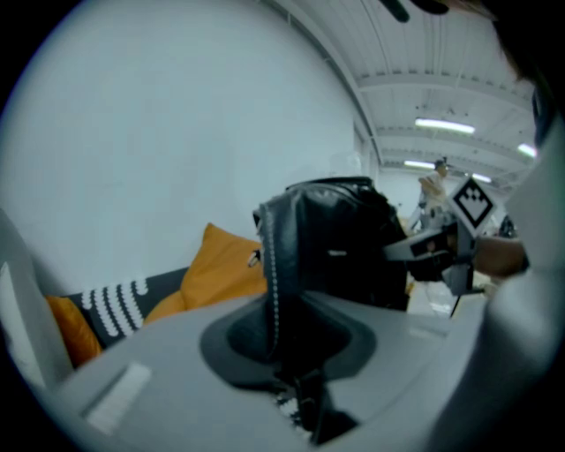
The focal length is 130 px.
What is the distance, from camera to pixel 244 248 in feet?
1.750

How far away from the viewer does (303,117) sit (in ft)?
2.832

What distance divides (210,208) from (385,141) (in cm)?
498.8

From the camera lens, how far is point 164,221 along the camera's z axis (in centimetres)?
40.8

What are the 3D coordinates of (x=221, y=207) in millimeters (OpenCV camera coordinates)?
(-292, -89, 581)

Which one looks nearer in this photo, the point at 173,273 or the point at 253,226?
the point at 173,273

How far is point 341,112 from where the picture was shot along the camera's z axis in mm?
1344

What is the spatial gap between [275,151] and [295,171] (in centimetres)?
21.7

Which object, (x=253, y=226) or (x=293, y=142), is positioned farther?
(x=293, y=142)

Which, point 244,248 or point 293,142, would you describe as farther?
point 293,142

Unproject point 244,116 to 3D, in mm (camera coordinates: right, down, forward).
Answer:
(-203, -557, 550)

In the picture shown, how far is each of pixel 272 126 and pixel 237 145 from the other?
0.942 feet

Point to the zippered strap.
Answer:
[275,265]

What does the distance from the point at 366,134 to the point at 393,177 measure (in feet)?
10.340

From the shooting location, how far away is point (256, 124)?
612 millimetres

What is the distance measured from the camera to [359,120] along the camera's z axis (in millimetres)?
2072

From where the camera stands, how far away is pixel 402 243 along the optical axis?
14.1 centimetres

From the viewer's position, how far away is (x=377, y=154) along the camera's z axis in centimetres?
392.8
